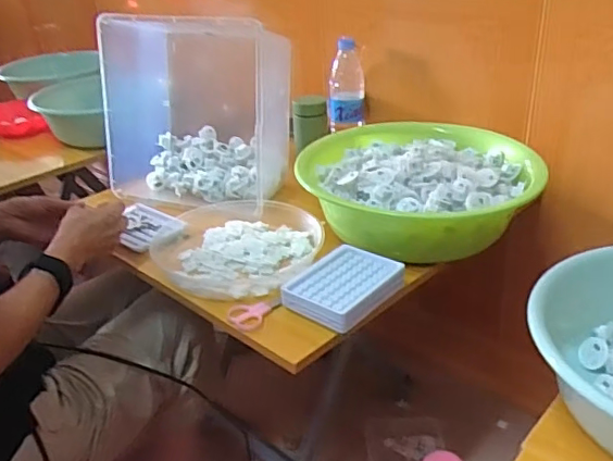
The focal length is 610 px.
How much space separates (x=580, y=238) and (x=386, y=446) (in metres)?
0.51

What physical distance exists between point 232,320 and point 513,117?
1.745 ft

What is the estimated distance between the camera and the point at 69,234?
2.277ft

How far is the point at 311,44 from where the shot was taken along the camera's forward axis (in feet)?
3.71

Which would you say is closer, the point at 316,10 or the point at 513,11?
the point at 513,11

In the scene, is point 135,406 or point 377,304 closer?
point 377,304

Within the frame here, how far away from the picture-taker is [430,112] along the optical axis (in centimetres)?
100.4

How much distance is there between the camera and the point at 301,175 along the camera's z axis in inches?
32.71

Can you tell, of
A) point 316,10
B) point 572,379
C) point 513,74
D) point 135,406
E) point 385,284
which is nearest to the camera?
point 572,379

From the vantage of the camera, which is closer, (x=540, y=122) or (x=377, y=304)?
(x=377, y=304)

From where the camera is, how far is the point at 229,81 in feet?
3.15

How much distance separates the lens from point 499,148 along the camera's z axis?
2.875 feet

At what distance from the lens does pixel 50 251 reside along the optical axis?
26.80 inches

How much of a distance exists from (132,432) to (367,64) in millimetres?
689

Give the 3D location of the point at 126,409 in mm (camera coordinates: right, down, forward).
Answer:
(-237, 236, 799)

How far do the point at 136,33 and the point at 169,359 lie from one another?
47.5cm

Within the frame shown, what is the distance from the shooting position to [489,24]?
0.89 meters

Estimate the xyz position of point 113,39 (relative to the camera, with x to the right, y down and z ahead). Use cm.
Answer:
(-27.2, -26.8, 87.5)

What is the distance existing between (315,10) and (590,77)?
468 millimetres

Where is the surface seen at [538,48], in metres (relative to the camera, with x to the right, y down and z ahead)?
(0.327, -0.256, 0.867)

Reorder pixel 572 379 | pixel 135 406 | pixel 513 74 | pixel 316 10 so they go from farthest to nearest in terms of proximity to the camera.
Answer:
pixel 316 10
pixel 513 74
pixel 135 406
pixel 572 379

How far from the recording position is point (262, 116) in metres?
0.86

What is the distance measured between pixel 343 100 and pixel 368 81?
2.12 inches
